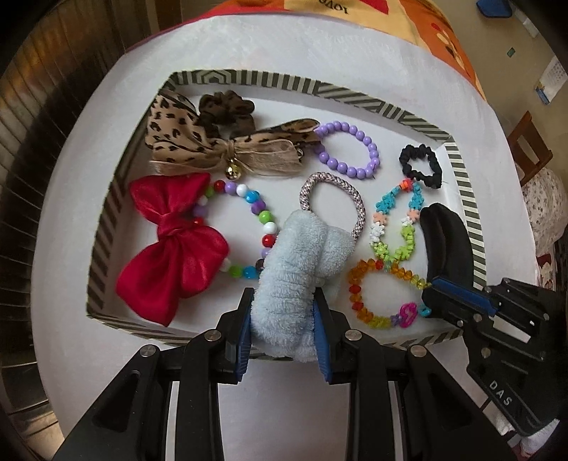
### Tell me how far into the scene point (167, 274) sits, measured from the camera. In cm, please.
Approx. 11.8 cm.

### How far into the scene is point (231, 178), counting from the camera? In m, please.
Approx. 0.159 m.

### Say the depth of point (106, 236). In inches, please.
Approx. 4.5 in.

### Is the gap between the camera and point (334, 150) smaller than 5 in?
No.

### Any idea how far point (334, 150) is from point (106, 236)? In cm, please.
Approx. 20.4 cm.

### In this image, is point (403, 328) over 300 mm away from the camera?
No.

